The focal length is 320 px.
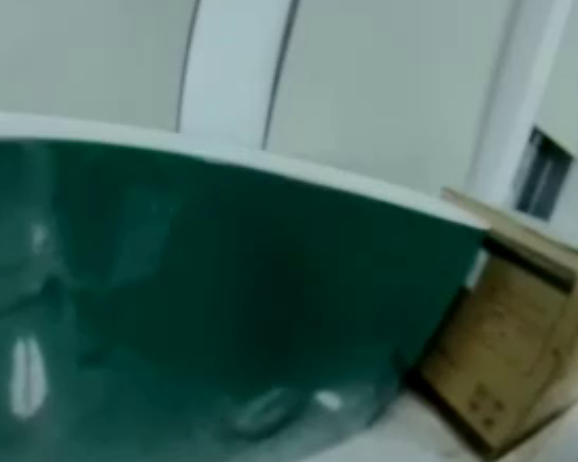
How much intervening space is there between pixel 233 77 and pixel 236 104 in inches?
2.55

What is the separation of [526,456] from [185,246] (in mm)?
887

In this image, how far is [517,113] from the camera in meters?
0.984

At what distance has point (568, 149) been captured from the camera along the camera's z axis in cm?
131.7

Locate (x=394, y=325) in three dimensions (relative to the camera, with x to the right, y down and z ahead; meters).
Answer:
(0.154, 0.133, 0.440)

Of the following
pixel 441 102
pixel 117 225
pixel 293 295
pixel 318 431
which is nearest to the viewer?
pixel 117 225

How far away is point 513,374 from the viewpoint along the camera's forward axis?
0.482m

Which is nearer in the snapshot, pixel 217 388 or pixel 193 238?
pixel 193 238

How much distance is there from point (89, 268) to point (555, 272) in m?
0.631

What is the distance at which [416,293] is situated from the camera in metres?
0.421

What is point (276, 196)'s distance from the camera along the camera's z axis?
0.269m

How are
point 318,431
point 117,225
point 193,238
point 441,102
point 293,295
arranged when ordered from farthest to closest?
point 441,102 → point 318,431 → point 293,295 → point 193,238 → point 117,225

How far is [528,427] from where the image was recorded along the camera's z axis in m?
0.499

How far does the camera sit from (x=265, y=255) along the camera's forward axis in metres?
0.289

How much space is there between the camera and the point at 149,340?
27.3 cm

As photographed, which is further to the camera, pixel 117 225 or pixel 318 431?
pixel 318 431

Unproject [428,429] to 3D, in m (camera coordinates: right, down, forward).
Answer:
(0.329, 0.467, 0.616)

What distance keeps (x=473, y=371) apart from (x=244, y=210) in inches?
24.38

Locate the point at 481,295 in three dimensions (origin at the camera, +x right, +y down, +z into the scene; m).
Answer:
(0.398, 0.114, 0.583)

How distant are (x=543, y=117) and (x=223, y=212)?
158.5cm

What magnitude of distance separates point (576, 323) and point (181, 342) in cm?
58.6

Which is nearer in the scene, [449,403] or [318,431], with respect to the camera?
[318,431]

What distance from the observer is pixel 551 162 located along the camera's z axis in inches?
59.79
